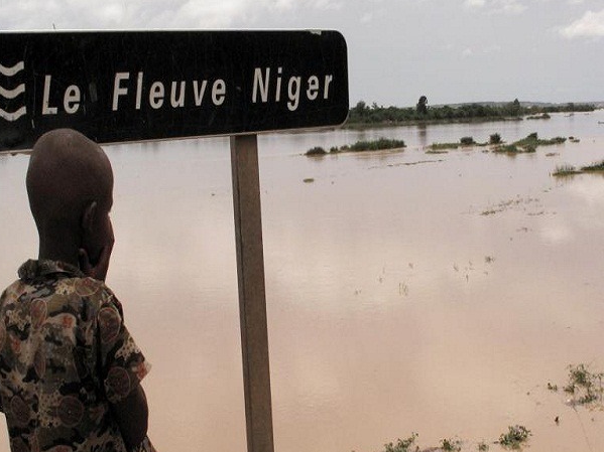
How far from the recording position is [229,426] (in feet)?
16.9

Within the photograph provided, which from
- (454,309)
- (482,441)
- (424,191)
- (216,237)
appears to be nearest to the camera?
(482,441)

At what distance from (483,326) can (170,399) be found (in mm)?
3012

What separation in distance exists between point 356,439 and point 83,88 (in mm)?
3700

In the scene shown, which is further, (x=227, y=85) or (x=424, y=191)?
(x=424, y=191)

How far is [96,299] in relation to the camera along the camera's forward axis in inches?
45.5

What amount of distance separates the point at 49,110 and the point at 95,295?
0.48 meters

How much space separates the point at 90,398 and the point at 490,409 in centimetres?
425

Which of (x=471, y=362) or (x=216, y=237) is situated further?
(x=216, y=237)

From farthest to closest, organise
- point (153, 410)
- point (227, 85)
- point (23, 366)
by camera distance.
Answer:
point (153, 410) → point (227, 85) → point (23, 366)

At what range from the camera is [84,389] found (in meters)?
1.16

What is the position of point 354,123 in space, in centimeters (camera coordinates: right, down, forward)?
(478, -934, 6627)

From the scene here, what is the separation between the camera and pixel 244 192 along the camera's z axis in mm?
1677

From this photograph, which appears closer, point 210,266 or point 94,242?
point 94,242

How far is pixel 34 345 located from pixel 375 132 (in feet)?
185

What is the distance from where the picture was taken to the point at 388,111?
69994mm

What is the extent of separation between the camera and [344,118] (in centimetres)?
188

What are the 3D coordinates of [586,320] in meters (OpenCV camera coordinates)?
(2.75, 0.92, 6.92)

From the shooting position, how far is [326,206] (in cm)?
1635

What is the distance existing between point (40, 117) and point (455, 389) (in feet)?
14.8

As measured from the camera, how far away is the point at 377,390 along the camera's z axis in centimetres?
553

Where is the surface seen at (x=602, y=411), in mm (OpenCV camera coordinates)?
(2005, 1237, 4755)

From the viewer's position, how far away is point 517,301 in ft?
25.2
